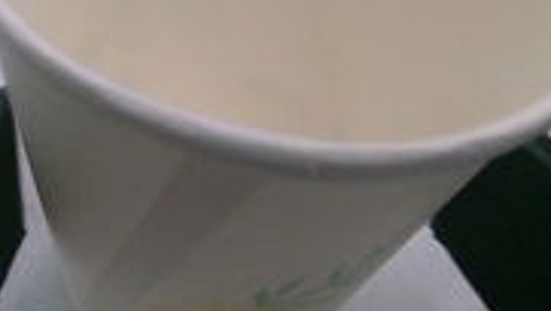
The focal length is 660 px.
depth check: the spot at pixel (336, 160) beyond the spot at pixel (415, 297)? Yes or no?
Answer:
No
If I'm looking through this camera, how far away is the spot at pixel (412, 32)?
Answer:
~88 mm
So which is further, the spot at pixel (105, 166) or the spot at pixel (528, 282)?
Answer:
The spot at pixel (528, 282)
Checking: how far is the spot at pixel (16, 269) from my camera right now?
Answer:
~121 mm
In three-dimensional space, how far apart are the spot at pixel (476, 303) and the spot at pixel (16, 269)?
Answer:
~90 mm
